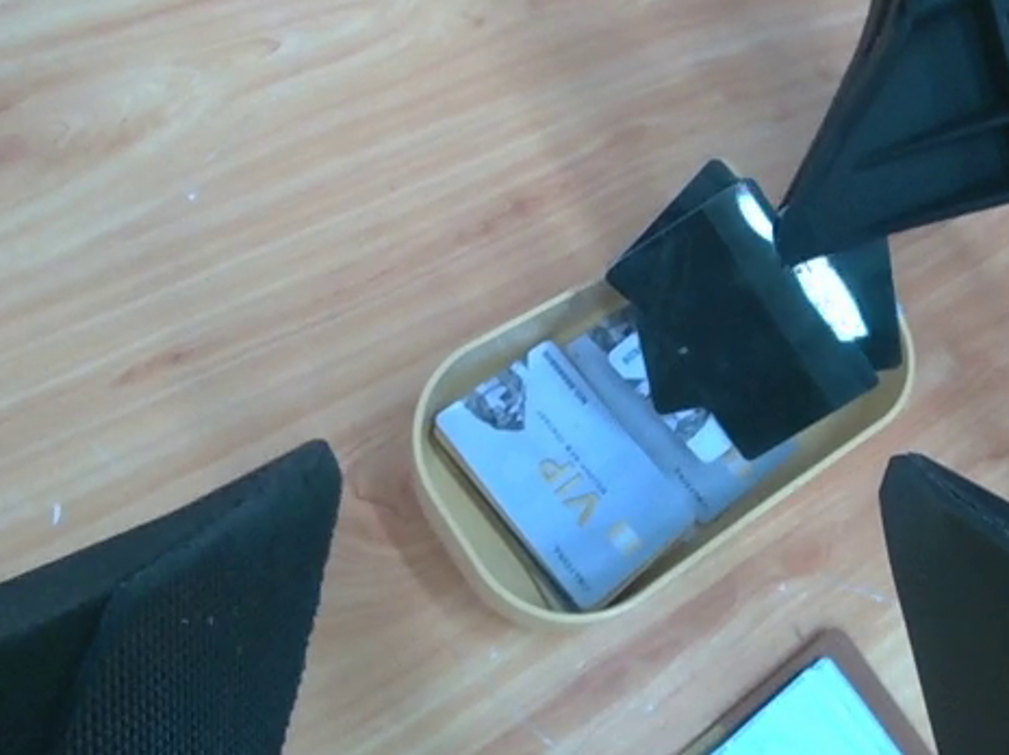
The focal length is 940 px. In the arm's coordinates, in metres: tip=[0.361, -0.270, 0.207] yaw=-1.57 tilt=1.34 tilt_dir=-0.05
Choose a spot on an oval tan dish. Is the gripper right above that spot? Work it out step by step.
Oval tan dish: at (487, 554)
Spot straight below the gripper: (487, 654)
Error right in the image ≈ -0.003 m
Error up in the image ≈ 0.033 m
Image right, in the arm's axes = (cos(yaw), sin(yaw)) = (cos(-1.57), sin(-1.57)) = (0.001, -1.000)
Image up, in the arm's axes = (-sin(yaw), cos(yaw)) = (1.000, 0.001)
Move = error right · image right + error up · image up = -0.003 · (0.001, -1.000) + 0.033 · (1.000, 0.001) = (0.033, 0.003) m
Goal = tip + move = (0.361, -0.270) + (0.033, 0.003) = (0.394, -0.267) m
Length of the move = √(0.033² + 0.003²) = 0.033 m
Lined up (within 0.02 m)? 0.033 ≥ 0.02, so no
